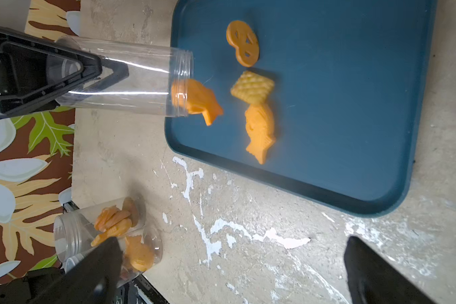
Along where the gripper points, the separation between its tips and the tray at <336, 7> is 17.0 centimetres.
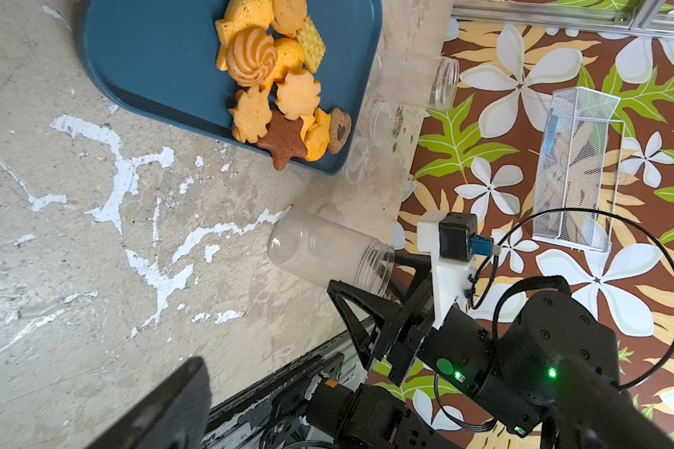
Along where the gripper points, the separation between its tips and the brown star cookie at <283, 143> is 23.3 centimetres.
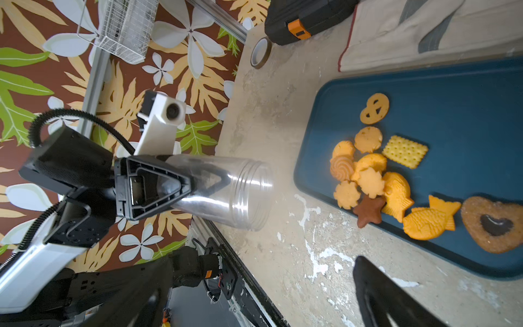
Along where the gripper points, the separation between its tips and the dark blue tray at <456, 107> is 17.7 centimetres.
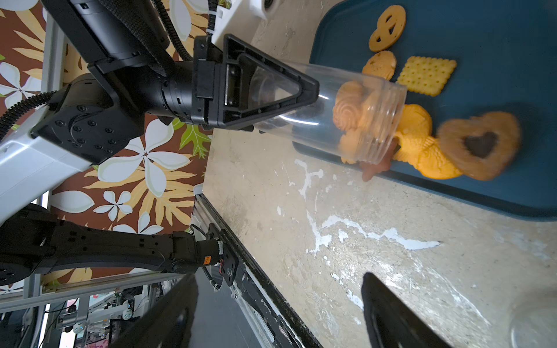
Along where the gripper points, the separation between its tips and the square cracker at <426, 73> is 16.3 centimetres.
